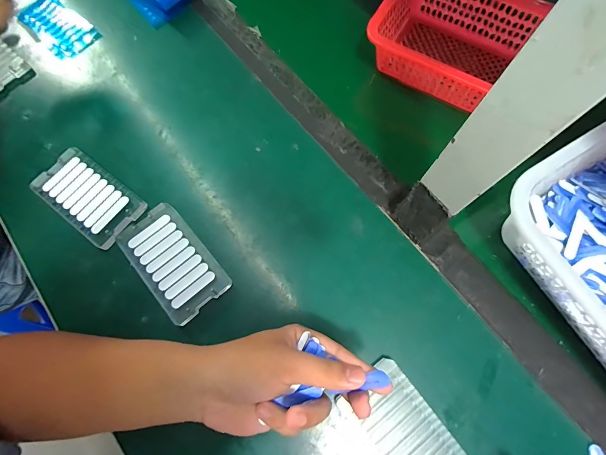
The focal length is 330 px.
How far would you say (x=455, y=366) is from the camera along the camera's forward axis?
1.066 feet

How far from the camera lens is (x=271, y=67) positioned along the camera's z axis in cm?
43.7

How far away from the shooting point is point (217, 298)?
1.132 feet

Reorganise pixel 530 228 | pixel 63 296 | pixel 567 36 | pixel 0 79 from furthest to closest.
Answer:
pixel 0 79
pixel 63 296
pixel 530 228
pixel 567 36

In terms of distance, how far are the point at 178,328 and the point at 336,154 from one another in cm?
26.0

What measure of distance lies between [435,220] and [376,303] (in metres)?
0.108

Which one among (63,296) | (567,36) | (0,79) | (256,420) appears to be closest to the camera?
(567,36)

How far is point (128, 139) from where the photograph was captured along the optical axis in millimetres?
411

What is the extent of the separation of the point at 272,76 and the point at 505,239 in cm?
34.2

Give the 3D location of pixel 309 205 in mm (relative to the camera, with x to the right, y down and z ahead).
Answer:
(7, -25, 376)

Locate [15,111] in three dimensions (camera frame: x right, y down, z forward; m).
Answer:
(-0.368, -0.148, 0.421)

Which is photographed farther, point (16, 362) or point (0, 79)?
point (0, 79)

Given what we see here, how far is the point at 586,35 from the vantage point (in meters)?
0.129

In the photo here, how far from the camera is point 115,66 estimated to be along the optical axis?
0.450m

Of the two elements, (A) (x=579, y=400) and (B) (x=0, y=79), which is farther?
(B) (x=0, y=79)

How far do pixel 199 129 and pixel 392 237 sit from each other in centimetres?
27.1

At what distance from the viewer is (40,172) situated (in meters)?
0.383

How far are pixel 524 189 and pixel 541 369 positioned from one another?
0.177 metres

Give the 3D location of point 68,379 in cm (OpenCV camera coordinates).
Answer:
(-18.7, 12.1, 26.3)

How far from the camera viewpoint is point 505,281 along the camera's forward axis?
349 millimetres

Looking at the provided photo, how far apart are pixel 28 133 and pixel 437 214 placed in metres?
0.492

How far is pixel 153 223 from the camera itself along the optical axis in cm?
36.1

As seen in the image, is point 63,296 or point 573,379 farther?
point 63,296
